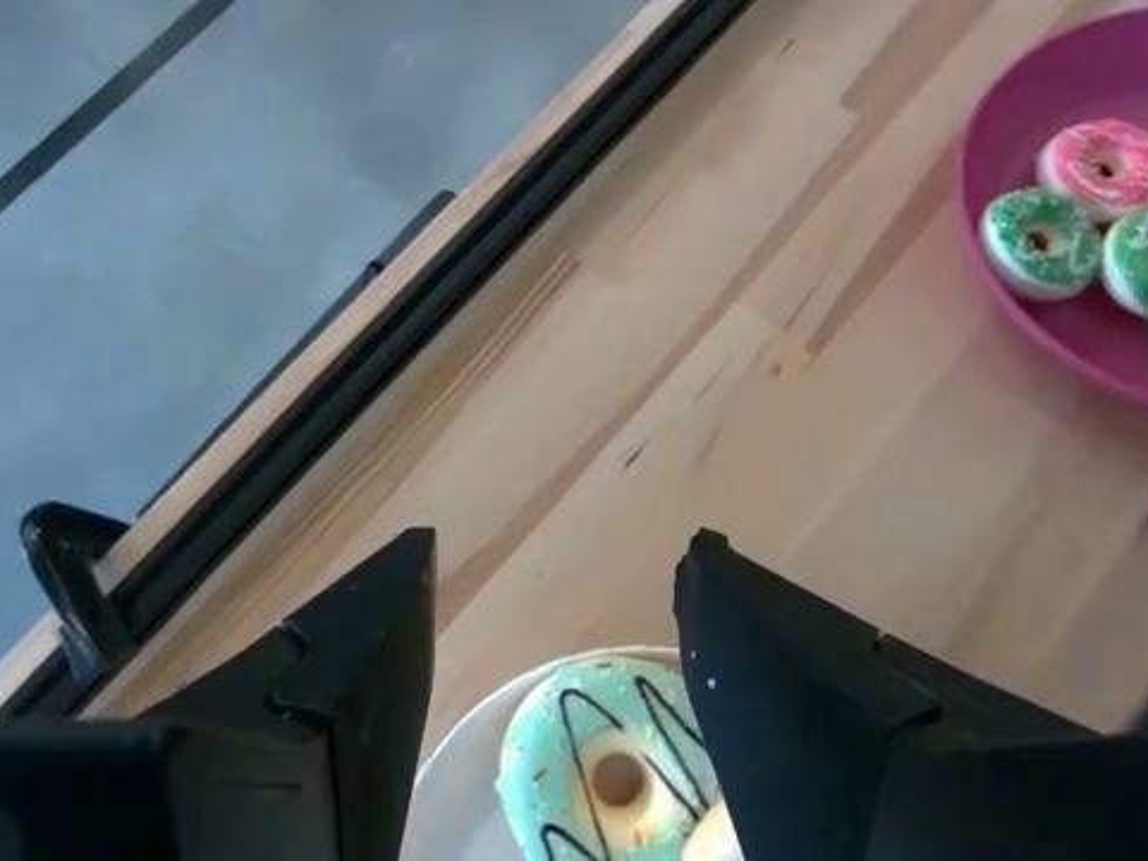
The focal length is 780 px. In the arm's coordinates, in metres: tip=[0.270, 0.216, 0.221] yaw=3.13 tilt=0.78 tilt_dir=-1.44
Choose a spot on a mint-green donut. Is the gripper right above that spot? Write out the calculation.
Mint-green donut: pixel (611, 771)
Spot straight below the gripper: (601, 696)
Offset right in the image ≈ 0.001 m
Offset up in the image ≈ -0.024 m
Image right, in the arm's axes = (cos(yaw), sin(yaw)) = (cos(3.13), sin(3.13)) = (-1.000, 0.012)
Image up, in the arm's axes = (-sin(yaw), cos(yaw)) = (-0.012, -1.000)
Move = offset right · image right + offset up · image up = 0.001 · (-1.000, 0.012) + (-0.024) · (-0.012, -1.000) = (-0.001, 0.024) m
Goal = tip + move = (0.270, 0.216) + (-0.001, 0.024) = (0.269, 0.240) m
Length of the move = √((-0.001)² + 0.024²) = 0.024 m
Lined up (within 0.02 m)? 0.024 ≥ 0.02, so no
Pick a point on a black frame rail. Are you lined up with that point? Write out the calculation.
Black frame rail: pixel (443, 312)
Spot straight below the gripper: (601, 696)
Offset right in the image ≈ -0.067 m
Offset up in the image ≈ 0.178 m
Image right, in the arm's axes = (cos(yaw), sin(yaw)) = (cos(3.13), sin(3.13)) = (-1.000, 0.012)
Image up, in the arm's axes = (-sin(yaw), cos(yaw)) = (-0.012, -1.000)
Move = offset right · image right + offset up · image up = -0.067 · (-1.000, 0.012) + 0.178 · (-0.012, -1.000) = (0.065, -0.179) m
Goal = tip + move = (0.270, 0.216) + (0.065, -0.179) = (0.335, 0.037) m
Length of the move = √(0.065² + (-0.179)²) = 0.190 m
Lined up (within 0.02 m)? 0.190 ≥ 0.02, so no
